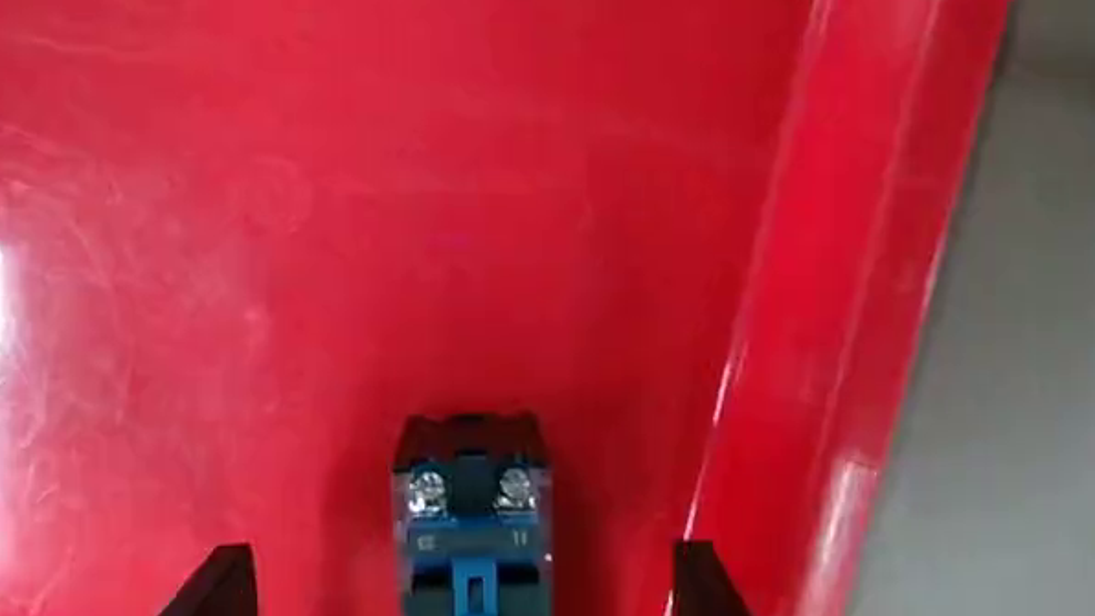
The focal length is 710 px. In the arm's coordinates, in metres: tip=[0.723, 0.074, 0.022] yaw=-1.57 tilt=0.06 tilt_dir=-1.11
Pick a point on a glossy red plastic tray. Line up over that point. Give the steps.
Glossy red plastic tray: at (197, 131)
Going straight down, the gripper lands at: (470, 548)
Offset right in the image ≈ -0.058 m
Offset up in the image ≈ 0.091 m
Image right, in the arm's axes = (cos(yaw), sin(yaw)) = (cos(-1.57), sin(-1.57)) = (0.001, -1.000)
Image up, in the arm's axes = (-sin(yaw), cos(yaw)) = (1.000, 0.001)
Move = offset right · image right + offset up · image up = -0.058 · (0.001, -1.000) + 0.091 · (1.000, 0.001) = (0.091, 0.058) m
Goal = tip + move = (0.723, 0.074) + (0.091, 0.058) = (0.814, 0.132) m
Length of the move = √(0.091² + 0.058²) = 0.108 m
Lined up before the move (within 0.02 m)? 0.108 ≥ 0.02, so no
